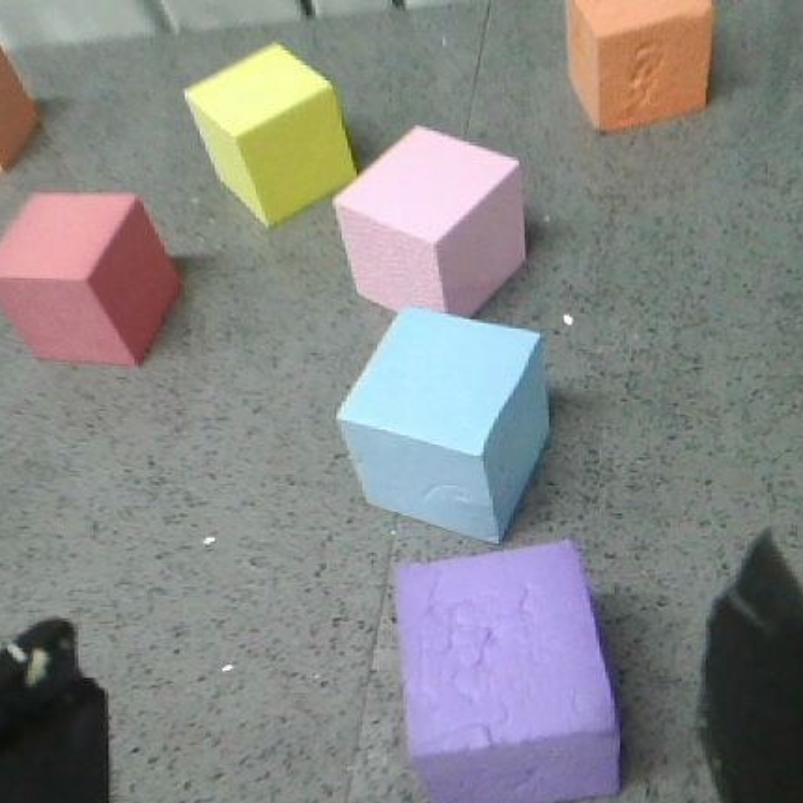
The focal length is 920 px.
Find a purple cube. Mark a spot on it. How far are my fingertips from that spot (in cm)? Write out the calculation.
Where the fingertips would meet: pixel (400, 678), depth ≈ 11.7 cm
Purple cube: pixel (514, 727), depth ≈ 25.5 cm
Ahead = object depth - fingertip depth = 25.5 - 11.7 = 13.8 cm
Right of the fingertips ≈ 3.5 cm
Down from the fingertips ≈ 5.1 cm
Total distance = √(ahead² + right² + down²) = √(13.8² + 3.5² + 5.1²) = 15.1 cm
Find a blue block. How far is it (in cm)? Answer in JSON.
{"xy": [443, 419], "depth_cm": 32.7}
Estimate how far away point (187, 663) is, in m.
0.353
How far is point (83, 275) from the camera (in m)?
0.419
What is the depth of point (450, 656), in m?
0.271
